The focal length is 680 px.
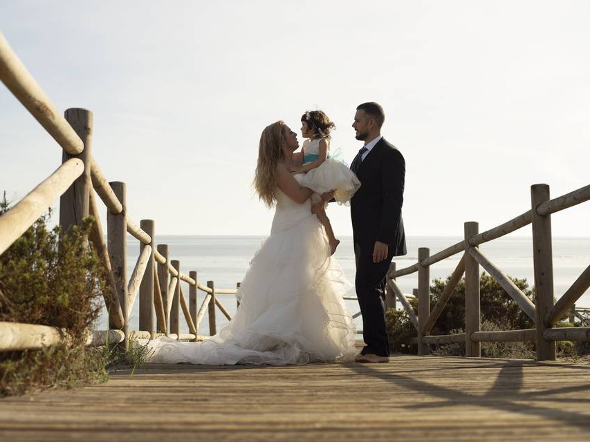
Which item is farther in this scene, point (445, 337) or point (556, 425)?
point (445, 337)

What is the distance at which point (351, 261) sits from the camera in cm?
7649

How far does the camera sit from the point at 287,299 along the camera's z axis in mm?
5500

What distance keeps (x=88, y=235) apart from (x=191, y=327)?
8907mm

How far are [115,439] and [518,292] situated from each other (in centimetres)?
456

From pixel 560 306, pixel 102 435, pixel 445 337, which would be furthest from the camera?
pixel 445 337

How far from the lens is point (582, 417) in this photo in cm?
241

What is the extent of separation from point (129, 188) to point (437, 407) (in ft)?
11.4

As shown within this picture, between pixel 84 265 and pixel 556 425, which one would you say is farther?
pixel 84 265

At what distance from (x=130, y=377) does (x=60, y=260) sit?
3.07ft

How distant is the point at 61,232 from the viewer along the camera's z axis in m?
3.45

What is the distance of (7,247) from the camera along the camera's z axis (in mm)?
2613

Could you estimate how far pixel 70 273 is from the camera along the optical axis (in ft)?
10.7

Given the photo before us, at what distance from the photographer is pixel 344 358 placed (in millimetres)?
5527

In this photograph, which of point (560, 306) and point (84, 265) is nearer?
point (84, 265)

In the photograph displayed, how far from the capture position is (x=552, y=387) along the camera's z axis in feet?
11.1

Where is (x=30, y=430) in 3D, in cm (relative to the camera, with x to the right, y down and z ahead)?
(-82, 65, 210)

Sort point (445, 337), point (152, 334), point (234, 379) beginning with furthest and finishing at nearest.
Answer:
point (445, 337)
point (152, 334)
point (234, 379)

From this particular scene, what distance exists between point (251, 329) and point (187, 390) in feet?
7.01

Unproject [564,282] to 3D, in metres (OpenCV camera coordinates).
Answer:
(20.93, 4.76, 53.33)

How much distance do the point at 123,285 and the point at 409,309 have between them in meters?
5.95

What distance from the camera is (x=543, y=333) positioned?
17.7 ft

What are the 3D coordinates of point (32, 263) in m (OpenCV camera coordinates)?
(-1.19, 0.19, 3.06)
